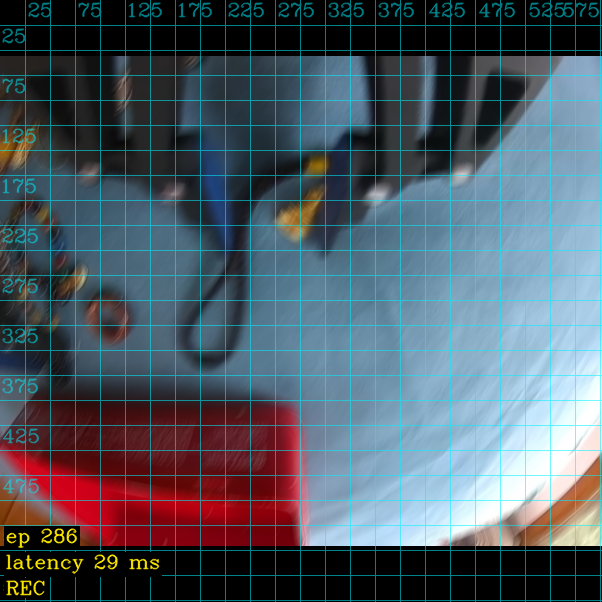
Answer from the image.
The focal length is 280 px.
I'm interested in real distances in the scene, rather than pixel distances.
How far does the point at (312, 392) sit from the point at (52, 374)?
17.4 centimetres.
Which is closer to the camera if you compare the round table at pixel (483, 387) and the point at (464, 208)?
The point at (464, 208).
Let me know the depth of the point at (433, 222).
11.7 centimetres.
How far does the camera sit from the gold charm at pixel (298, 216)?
11.2 centimetres.
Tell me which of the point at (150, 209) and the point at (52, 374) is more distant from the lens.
The point at (52, 374).
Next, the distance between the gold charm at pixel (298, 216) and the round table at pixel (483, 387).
16.9 centimetres.
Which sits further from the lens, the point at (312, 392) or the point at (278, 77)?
The point at (312, 392).
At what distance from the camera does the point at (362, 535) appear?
27.8 centimetres.
